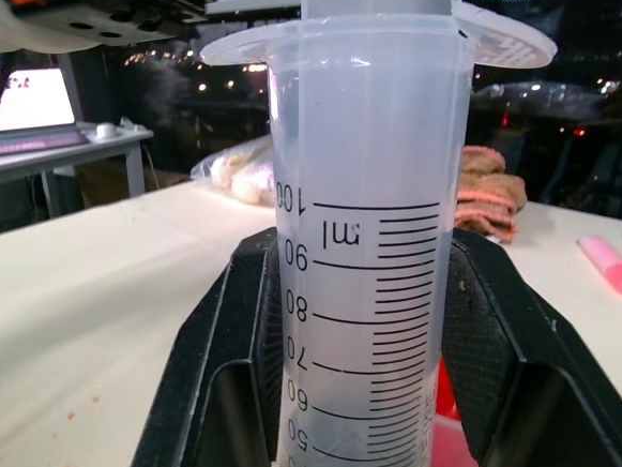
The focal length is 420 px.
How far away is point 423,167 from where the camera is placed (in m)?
0.068

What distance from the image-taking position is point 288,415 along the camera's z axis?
0.087 metres

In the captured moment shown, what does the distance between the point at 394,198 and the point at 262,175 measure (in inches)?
22.70

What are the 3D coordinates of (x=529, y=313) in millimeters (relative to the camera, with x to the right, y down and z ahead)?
(33, 12, 65)

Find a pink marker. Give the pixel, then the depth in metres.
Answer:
(613,266), 0.439 metres

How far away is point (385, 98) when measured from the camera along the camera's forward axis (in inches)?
2.54

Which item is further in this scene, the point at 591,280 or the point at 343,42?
the point at 591,280

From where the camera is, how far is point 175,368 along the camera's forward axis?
60 millimetres

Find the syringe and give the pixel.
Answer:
(378, 236)

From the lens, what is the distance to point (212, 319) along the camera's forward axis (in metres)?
0.066

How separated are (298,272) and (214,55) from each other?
45 mm

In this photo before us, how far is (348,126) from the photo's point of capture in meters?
0.066

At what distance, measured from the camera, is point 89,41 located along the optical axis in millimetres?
133

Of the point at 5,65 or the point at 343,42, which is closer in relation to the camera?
the point at 343,42

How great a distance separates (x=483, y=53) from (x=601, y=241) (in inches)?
20.39

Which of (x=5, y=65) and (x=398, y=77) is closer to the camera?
(x=398, y=77)

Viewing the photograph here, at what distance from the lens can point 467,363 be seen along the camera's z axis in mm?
74

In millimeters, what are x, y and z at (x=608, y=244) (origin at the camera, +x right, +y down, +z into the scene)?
(339, 13, 489)

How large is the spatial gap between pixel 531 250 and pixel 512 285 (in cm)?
50.2

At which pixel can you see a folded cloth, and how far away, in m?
(490, 187), 0.541 m
